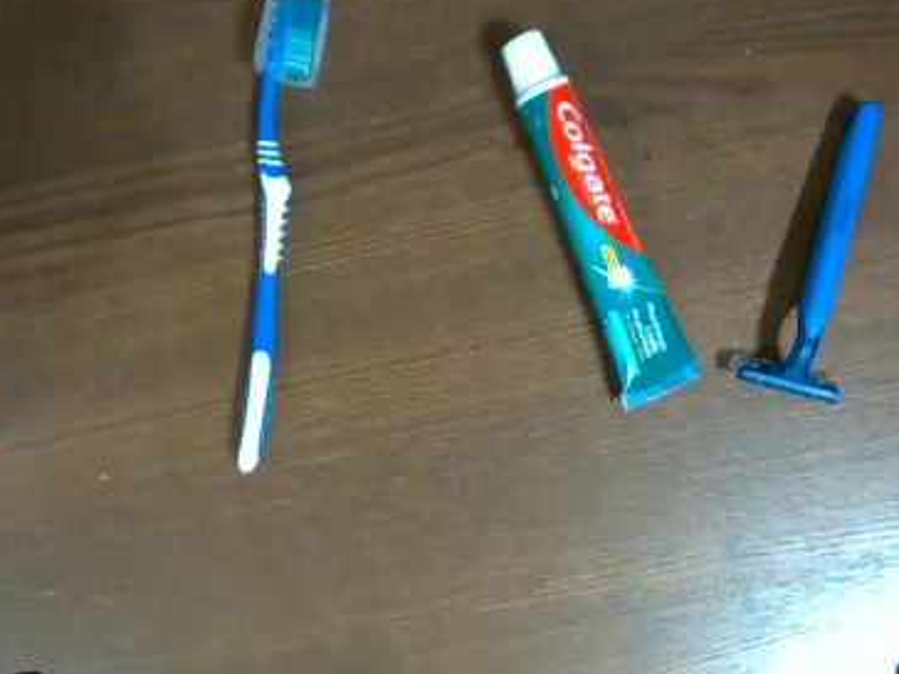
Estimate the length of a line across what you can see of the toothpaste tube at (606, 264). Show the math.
True size ≈ 14.7 cm
Edges: (505, 44), (666, 394)
Apparent size = √((666 - 505)² + (394 - 44)²) = 385 px
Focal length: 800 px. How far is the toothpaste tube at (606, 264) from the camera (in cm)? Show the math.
Depth = focal length · true size / apparent size = 800 · 14.7 / 385 = 30.5 cm
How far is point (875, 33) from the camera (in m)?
0.310
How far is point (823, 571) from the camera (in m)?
0.331
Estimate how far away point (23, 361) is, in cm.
33.4
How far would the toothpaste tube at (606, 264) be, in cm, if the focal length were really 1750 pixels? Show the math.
Depth = focal length · true size / apparent size = 1750 · 14.7 / 385 = 66.8 cm
